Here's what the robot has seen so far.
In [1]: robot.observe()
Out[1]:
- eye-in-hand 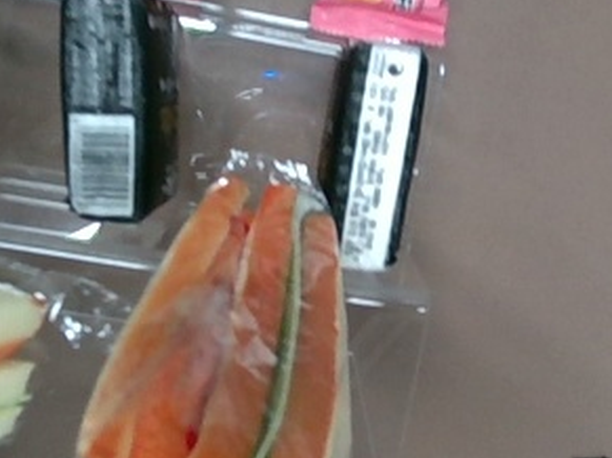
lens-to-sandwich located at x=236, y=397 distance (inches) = 7.0
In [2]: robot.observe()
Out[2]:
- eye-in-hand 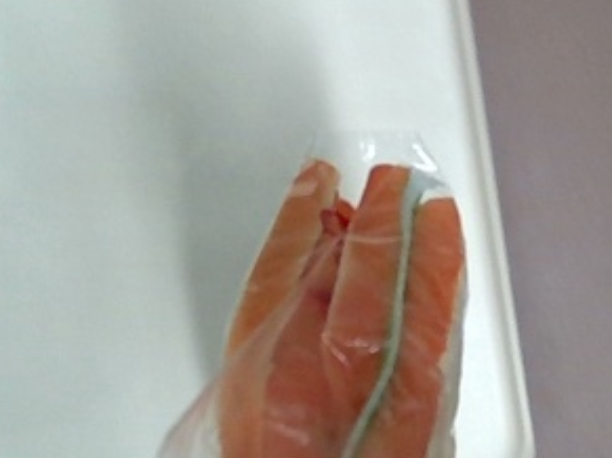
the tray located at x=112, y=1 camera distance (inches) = 15.0
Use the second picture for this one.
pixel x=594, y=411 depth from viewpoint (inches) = 14.6
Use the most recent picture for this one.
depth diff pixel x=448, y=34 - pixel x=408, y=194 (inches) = 8.3
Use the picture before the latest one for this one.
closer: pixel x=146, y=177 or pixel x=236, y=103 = pixel x=146, y=177
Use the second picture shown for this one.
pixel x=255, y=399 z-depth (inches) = 5.0
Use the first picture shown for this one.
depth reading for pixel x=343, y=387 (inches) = 7.5
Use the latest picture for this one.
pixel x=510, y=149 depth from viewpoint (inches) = 14.5
